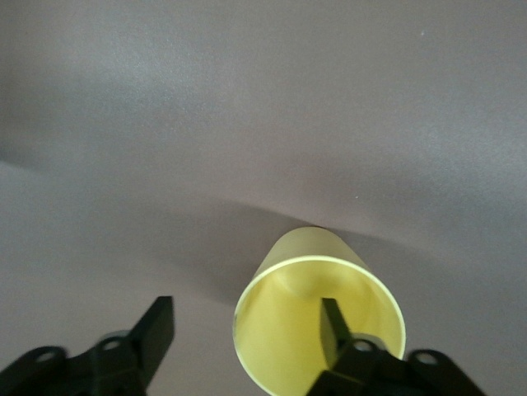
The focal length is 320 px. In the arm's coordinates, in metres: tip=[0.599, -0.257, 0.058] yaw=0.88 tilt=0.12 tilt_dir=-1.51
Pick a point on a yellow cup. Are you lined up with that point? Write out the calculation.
Yellow cup: pixel (272, 300)
Spot straight below the gripper: (246, 322)
Gap right in the image ≈ 0.011 m
Gap up in the image ≈ -0.008 m, ignoring height (the point only appears above the landing spot because of the viewpoint)
Image right, in the arm's axes = (cos(yaw), sin(yaw)) = (cos(0.88), sin(0.88)) = (0.637, 0.771)
Image up, in the arm's axes = (-sin(yaw), cos(yaw)) = (-0.771, 0.637)
Move = gap right × image right + gap up × image up = 0.011 × (0.637, 0.771) + (-0.008) × (-0.771, 0.637) = (0.013, 0.003) m
New position = tip + move = (0.599, -0.257) + (0.013, 0.003) = (0.612, -0.254) m
Distance to move = √(0.013² + 0.003²) = 0.013 m
Lined up (within 0.02 m)? 0.013 < 0.02, so yes
